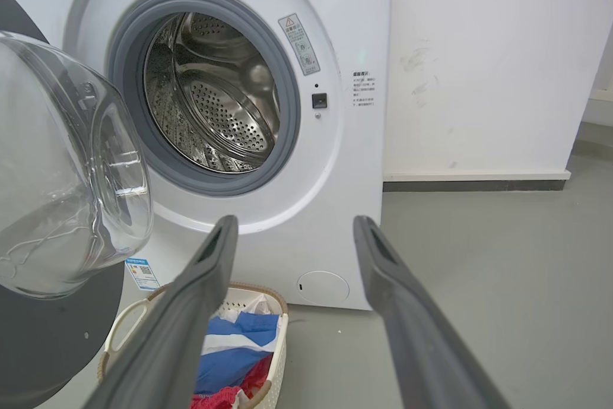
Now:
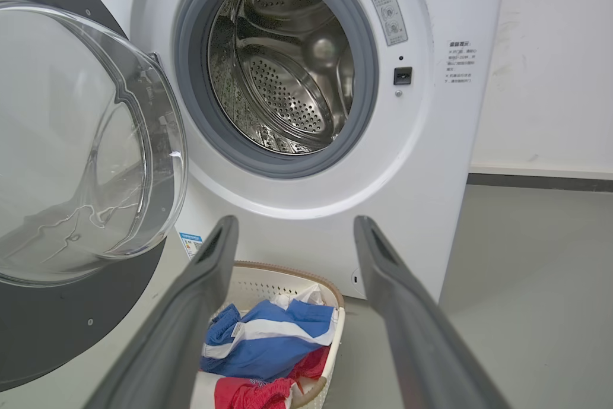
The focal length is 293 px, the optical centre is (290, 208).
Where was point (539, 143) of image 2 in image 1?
[457, 152]
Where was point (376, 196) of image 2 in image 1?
[308, 207]
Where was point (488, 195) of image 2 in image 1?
[416, 201]
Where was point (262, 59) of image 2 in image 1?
[202, 83]
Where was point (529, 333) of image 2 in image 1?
[456, 321]
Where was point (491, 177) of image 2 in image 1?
[419, 184]
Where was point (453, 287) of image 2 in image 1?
hidden
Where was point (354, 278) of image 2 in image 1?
[300, 286]
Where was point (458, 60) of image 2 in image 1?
[361, 87]
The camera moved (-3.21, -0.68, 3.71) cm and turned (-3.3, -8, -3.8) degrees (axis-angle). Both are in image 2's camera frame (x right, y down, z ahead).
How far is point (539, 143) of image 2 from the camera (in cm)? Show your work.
Match in image 1: (457, 152)
Lens distortion: too large to triangulate
Estimated depth: about 86.1 cm
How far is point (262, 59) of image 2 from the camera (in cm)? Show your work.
Match in image 1: (202, 83)
Lens distortion: small
With the camera's turn undone = (202, 83) rotated by (3.3, 8, 3.8) degrees = (252, 62)
Shift in x = 252 - 262 = -10 px
Pixels from centre = 252 - 290 = -38 px
Depth = (focal length * move right - pixels from centre * move ahead) / shift = (293 * (-3.21) - (-38) * 3.71) / (-10) = (-940.53 - (-140.98)) / (-10) = -799.55 / (-10) = 80.0 cm
